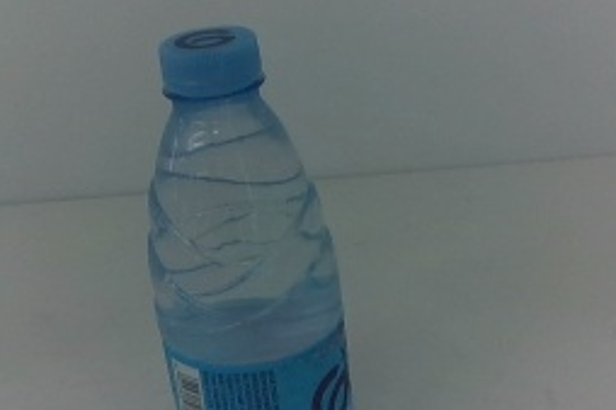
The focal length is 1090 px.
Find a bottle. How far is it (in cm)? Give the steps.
Position in the image: (241, 255)
Edges: (150, 274), (333, 250)
Size in pixels = sqrt((333 - 150)^2 + (274 - 250)^2) = 185 px
True size ≈ 6.2 cm
Depth = focal length * true size / size in pixels = 1090 * 6.2 / 185 = 36.5 cm
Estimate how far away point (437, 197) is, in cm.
61.2
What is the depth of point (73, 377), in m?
0.481
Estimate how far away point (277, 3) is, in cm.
60.5
